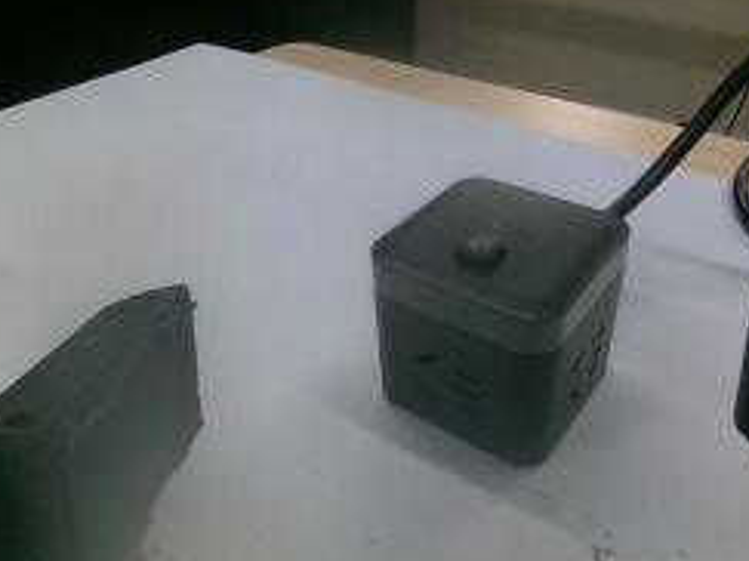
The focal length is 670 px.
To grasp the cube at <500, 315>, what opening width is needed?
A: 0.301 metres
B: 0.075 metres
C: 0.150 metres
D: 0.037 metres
B
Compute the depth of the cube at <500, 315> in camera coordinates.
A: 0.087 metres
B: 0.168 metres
B
